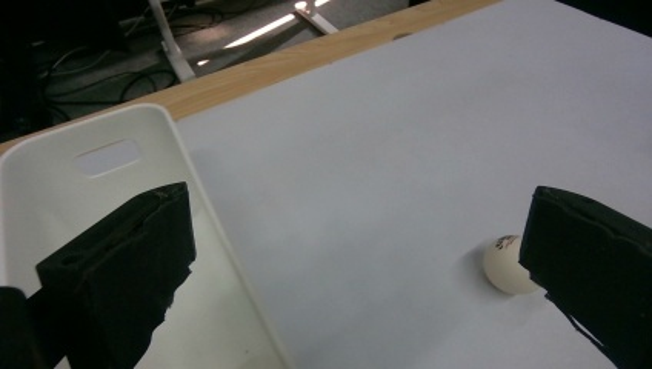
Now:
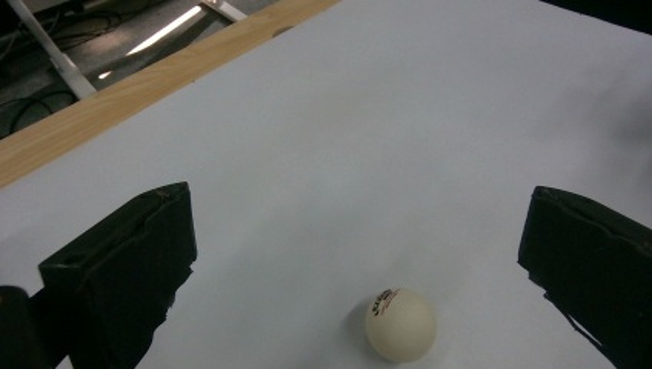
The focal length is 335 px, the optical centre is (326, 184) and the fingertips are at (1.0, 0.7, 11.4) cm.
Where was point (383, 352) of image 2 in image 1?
[500, 285]
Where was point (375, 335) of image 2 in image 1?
[494, 267]
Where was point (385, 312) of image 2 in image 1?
[508, 247]
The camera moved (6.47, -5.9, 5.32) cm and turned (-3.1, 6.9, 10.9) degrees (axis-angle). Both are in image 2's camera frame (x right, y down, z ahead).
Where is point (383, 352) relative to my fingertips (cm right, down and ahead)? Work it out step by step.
Match in image 1: (500, 285)
Lens distortion: small
Without the rotation = (500, 285) rotated by (3.1, -6.9, -10.9) degrees = (463, 232)
Disparity in y = 232 − 352 = -120 px
Pixels from centre = 232 − 184 = 48 px
Depth = (focal length × move down − pixels from centre × move ahead) / disparity = (335 × (-5.9) − 48 × 5.32) / (-120) = (-1976.5 − 255.36) / (-120) = -2231.86 / (-120) = 18.6 cm
Right of the camera = (x − centre x) × depth / focal length = (383 − 326) × 18.6 / 335 = 3.2 cm
Down from the camera = (y − centre y) × depth / focal length = (352 − 184) × 18.6 / 335 = 9.3 cm
Offset = (right, down, depth) − fingertips = (3.2, 9.3, 18.6) − (1.0, 0.7, 11.4) = (2.2, 8.6, 7.2) cm
Would the fingertips close on that exact spot? no
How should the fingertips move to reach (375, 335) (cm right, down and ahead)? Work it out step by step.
Match in image 1: (494, 267)
Lens distortion: small
Without the rotation = (494, 267) rotated by (3.1, -6.9, -10.9) degrees = (455, 217)
Disparity in y = 217 − 335 = -118 px
Pixels from centre = 217 − 184 = 33 px
Depth = (focal length × move down − pixels from centre × move ahead) / disparity = (335 × (-5.9) − 33 × 5.32) / (-118) = (-1976.5 − 175.56) / (-118) = -2152.06 / (-118) = 18.2 cm
Right of the camera = (x − centre x) × depth / focal length = (375 − 326) × 18.2 / 335 = 2.7 cm
Down from the camera = (y − centre y) × depth / focal length = (335 − 184) × 18.2 / 335 = 8.2 cm
Offset = (right, down, depth) − fingertips = (2.7, 8.2, 18.2) − (1.0, 0.7, 11.4) = (1.7, 7.5, 6.8) cm
Would the fingertips close on that exact spot? no
